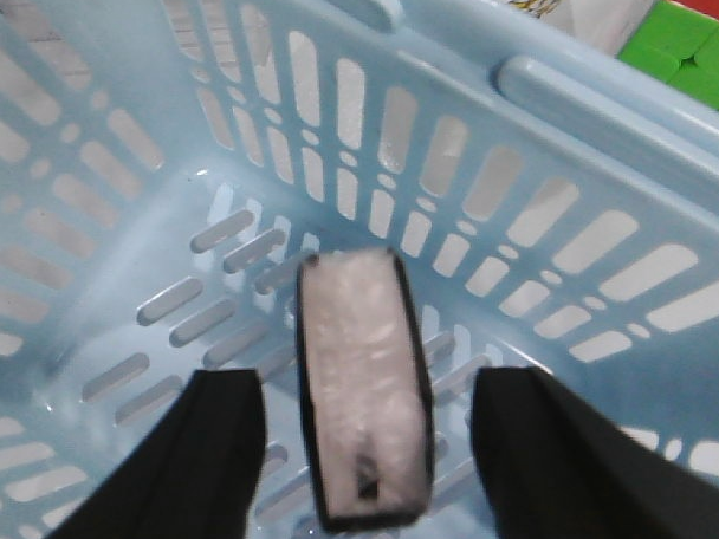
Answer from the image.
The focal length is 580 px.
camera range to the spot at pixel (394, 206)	25.9cm.
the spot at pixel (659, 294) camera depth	20.0cm.
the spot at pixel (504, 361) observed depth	31.2cm.
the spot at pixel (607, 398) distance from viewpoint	27.4cm.
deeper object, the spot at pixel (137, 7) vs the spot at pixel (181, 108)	The spot at pixel (181, 108).
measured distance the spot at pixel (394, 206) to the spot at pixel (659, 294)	11.1cm.
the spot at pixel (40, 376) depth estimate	29.9cm.
